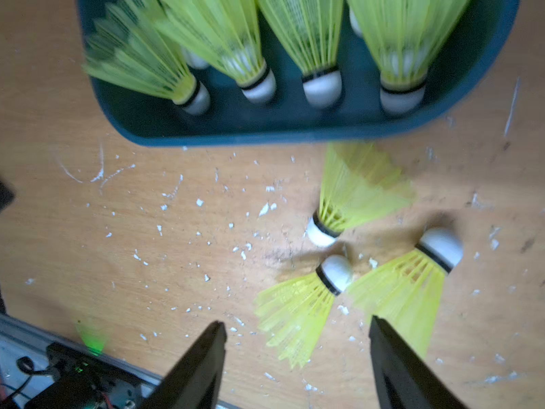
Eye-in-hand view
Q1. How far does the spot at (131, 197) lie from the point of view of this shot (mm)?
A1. Approximately 275 mm

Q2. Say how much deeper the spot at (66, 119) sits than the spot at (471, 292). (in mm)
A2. Approximately 137 mm

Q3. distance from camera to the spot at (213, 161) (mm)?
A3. Approximately 221 mm

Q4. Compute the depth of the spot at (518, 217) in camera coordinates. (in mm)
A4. Approximately 138 mm

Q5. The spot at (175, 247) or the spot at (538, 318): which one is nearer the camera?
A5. The spot at (538, 318)

